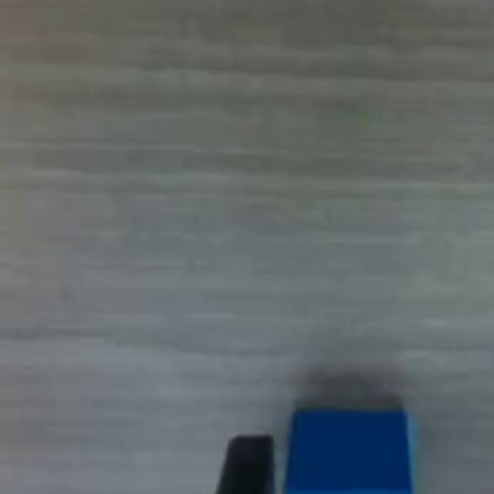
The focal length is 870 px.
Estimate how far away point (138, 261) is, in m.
0.182
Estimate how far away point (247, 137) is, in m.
0.173
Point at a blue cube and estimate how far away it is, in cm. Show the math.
Pixel: (346, 454)
Edges: (289, 453), (410, 453)
Apparent size = 410 − 289 = 121 px
Actual size ≈ 2.5 cm
Depth = focal length × actual size ÷ apparent size = 870 × 2.5 ÷ 121 = 18.0 cm
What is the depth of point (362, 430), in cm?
18.5
